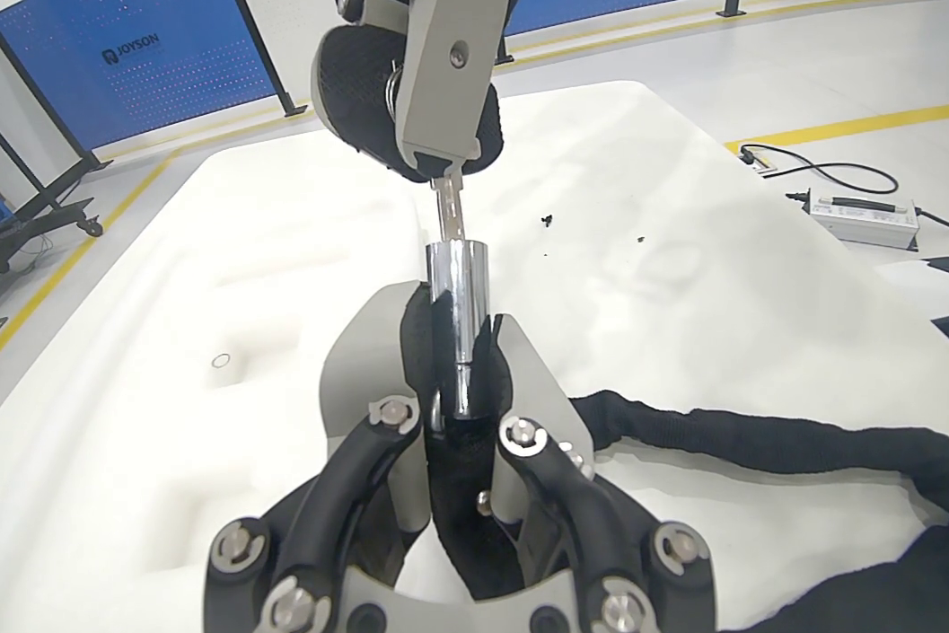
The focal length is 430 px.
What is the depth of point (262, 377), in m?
0.22
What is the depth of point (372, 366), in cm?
10.4
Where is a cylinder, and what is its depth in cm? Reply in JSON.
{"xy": [456, 265], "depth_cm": 12.1}
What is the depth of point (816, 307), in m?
0.24
